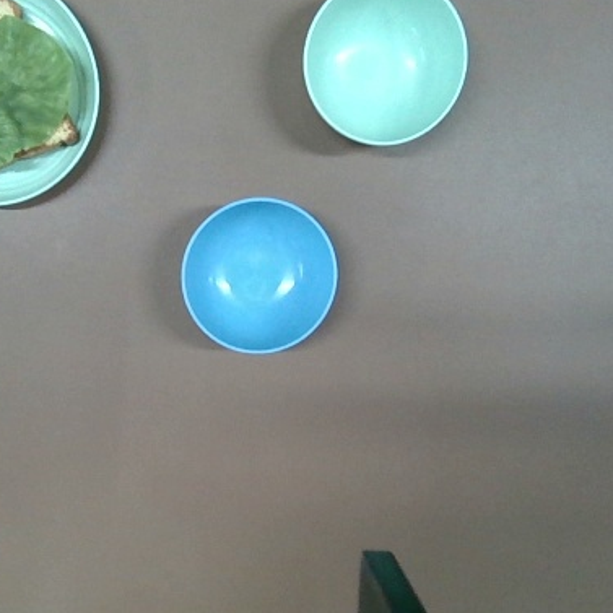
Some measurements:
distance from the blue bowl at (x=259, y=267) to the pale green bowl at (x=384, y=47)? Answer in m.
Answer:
~0.221 m
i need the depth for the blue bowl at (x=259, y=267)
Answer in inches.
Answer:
~23.3 in
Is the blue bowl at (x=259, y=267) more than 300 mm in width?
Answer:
no
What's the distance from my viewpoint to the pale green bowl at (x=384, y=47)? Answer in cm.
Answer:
~55.2 cm
